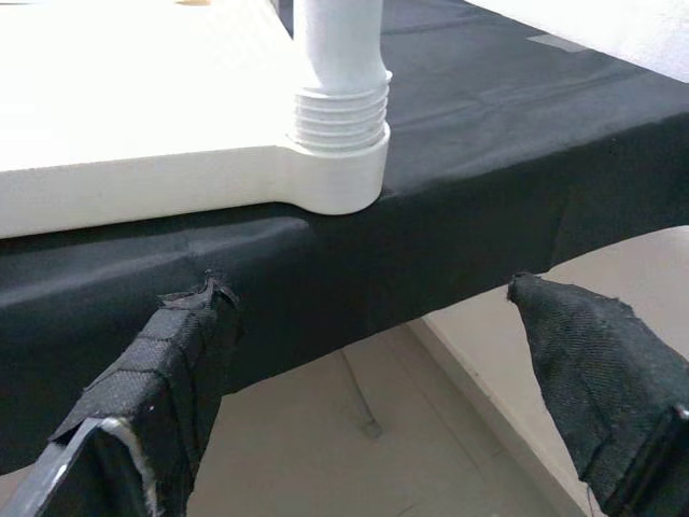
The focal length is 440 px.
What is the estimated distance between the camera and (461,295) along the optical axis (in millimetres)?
257

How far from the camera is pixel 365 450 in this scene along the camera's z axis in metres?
0.807

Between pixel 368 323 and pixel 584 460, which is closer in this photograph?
pixel 584 460

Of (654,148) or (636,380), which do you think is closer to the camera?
(636,380)

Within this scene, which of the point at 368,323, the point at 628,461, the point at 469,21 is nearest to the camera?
the point at 628,461

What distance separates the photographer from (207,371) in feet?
0.269

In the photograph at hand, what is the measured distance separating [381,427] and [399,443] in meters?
0.044

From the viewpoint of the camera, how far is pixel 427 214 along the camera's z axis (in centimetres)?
21.8

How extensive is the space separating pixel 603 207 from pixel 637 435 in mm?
263

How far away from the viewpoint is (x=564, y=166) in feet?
0.829

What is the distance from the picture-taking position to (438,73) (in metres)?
0.352

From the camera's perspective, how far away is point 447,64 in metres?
0.373

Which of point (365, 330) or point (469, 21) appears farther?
point (469, 21)

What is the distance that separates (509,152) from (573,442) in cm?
20.5

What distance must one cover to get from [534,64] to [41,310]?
41.0 cm

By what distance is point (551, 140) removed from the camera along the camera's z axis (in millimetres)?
267

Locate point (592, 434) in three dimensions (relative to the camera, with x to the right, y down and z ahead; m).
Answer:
(0.042, 0.030, 0.073)

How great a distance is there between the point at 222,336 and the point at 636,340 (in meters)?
0.076

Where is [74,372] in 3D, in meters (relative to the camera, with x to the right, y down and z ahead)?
(-0.107, 0.046, 0.171)

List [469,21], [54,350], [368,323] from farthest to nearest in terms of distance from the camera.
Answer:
[469,21] > [368,323] > [54,350]

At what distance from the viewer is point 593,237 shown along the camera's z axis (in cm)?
29.4

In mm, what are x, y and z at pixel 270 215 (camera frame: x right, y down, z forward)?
(-35, -19, 204)

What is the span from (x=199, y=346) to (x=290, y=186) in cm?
12.9
